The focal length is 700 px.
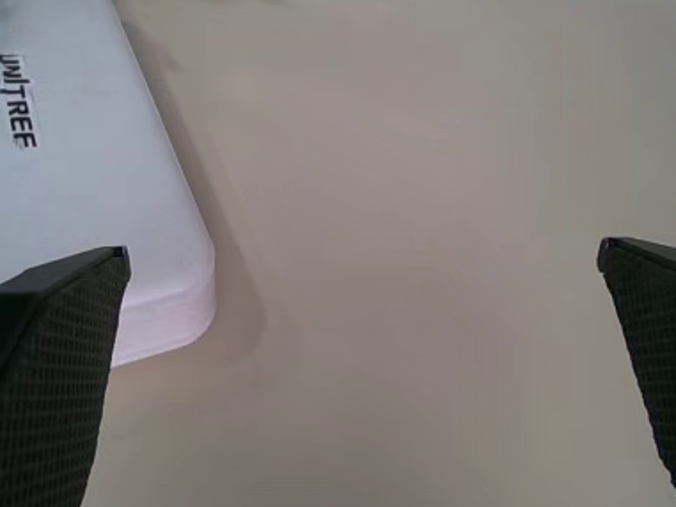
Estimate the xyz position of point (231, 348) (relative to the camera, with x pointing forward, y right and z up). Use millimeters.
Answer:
(187, -28, -25)

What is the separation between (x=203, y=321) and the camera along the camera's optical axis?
0.18 metres

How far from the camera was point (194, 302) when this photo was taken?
17.2cm

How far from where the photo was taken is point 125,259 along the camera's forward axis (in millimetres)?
102

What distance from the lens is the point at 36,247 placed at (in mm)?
170

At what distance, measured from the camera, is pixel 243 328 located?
19.2 centimetres

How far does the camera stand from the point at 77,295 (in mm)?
83

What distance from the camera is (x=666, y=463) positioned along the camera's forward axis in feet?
0.29

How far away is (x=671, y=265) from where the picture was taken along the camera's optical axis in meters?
0.09

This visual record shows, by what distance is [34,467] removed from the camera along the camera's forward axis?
0.228 ft

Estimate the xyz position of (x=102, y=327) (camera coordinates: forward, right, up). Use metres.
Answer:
(0.093, -0.031, -0.010)

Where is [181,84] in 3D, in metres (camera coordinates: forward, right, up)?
(0.256, -0.058, 0.063)
